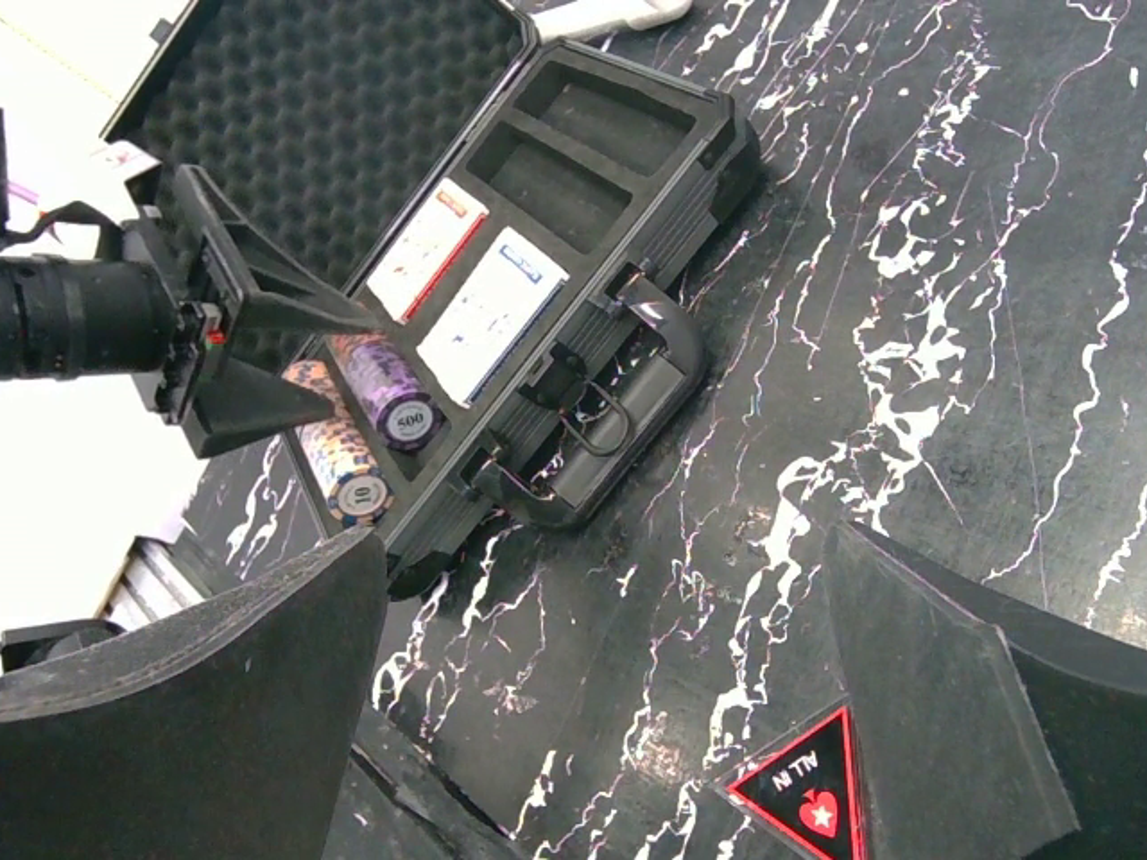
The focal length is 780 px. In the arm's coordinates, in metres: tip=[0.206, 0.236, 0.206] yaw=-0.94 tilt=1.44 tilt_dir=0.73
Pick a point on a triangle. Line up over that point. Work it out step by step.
Triangle: at (802, 792)
Spot straight below the gripper: (904, 700)
Gap right in the picture ≈ -0.041 m
Gap up in the picture ≈ -0.028 m
Picture right, in the arm's axes = (cos(yaw), sin(yaw)) = (cos(-0.94), sin(-0.94)) = (0.590, -0.808)
Picture up, in the arm's axes = (-sin(yaw), cos(yaw)) = (0.808, 0.590)
Move = gap right × picture right + gap up × picture up = -0.041 × (0.590, -0.808) + (-0.028) × (0.808, 0.590) = (-0.047, 0.017) m
Goal = tip + move = (0.206, 0.236) + (-0.047, 0.017) = (0.159, 0.253) m
Distance to move = √((-0.047)² + 0.017²) = 0.050 m
Lined up to begin with (within 0.02 m)? 0.050 ≥ 0.02, so no
